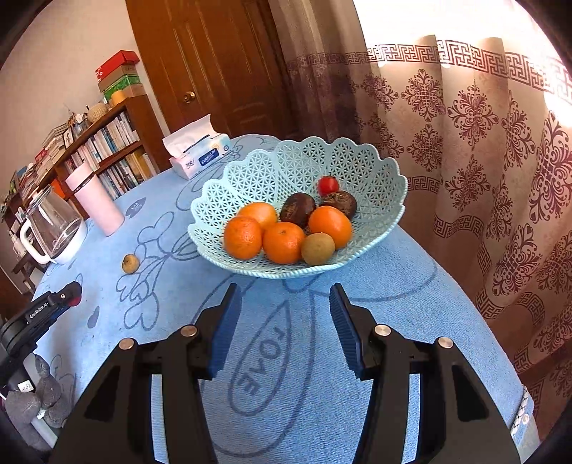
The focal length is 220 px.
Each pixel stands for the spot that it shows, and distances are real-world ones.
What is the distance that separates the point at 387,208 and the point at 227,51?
129.1 centimetres

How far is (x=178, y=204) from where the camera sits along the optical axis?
34.7cm

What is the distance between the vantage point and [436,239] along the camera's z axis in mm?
465

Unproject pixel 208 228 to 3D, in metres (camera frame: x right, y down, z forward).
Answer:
(-0.077, -0.005, 0.215)

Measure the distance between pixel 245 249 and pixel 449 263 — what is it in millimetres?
611

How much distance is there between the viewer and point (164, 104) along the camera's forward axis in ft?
3.327

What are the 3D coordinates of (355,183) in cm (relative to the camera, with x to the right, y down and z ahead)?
(8.5, -6.0, 24.5)

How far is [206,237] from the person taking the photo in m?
0.201

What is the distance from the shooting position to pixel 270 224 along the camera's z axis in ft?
0.682

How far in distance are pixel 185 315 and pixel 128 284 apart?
0.418ft

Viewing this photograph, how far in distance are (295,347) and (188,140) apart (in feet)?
1.512

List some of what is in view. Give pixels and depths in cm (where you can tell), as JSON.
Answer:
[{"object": "fruit basket", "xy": [358, 157], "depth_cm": 24.4}, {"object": "patterned curtain", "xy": [483, 161]}]

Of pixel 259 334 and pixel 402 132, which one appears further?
pixel 402 132

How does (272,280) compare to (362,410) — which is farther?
(272,280)

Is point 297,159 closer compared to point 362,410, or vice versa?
point 362,410

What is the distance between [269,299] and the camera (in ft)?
0.594

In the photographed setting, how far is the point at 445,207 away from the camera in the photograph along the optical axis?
40.0 cm

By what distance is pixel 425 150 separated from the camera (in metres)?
0.507
